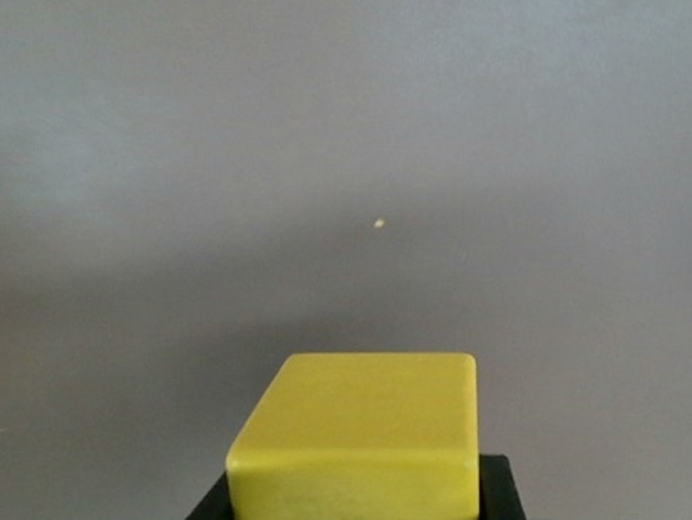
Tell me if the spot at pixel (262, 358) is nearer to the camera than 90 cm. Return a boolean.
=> true
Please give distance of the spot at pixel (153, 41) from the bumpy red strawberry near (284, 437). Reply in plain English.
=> I can't tell, because I don't see any bumpy red strawberry.
